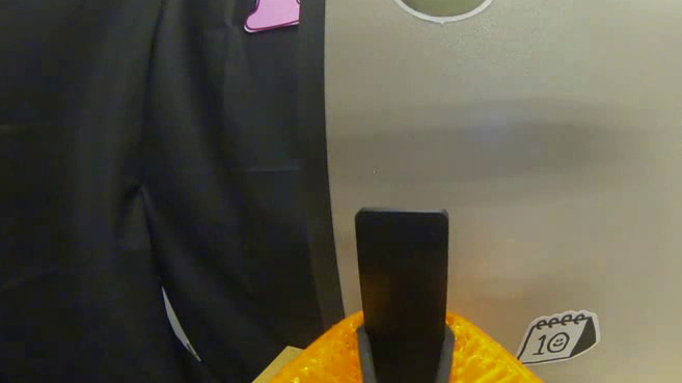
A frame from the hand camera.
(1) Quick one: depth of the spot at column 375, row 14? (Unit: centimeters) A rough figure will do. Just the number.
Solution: 13
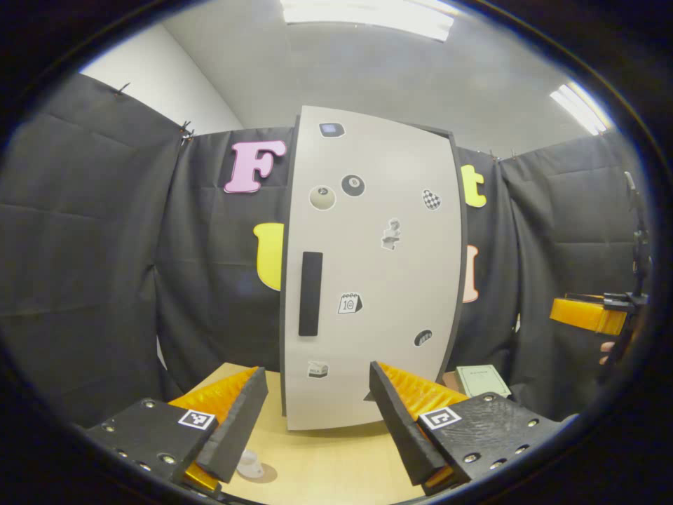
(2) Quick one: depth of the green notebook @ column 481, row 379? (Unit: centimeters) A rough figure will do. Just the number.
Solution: 64
